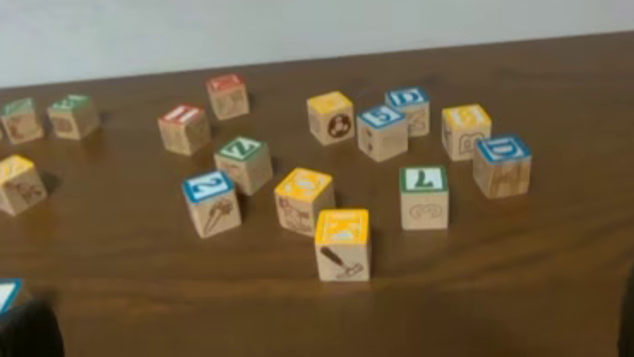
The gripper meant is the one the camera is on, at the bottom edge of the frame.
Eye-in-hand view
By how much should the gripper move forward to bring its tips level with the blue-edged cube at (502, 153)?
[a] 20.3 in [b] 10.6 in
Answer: b
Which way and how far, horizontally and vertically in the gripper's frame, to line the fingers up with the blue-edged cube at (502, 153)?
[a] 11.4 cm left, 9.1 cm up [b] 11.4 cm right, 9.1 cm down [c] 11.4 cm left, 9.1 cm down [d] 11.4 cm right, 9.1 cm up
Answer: b
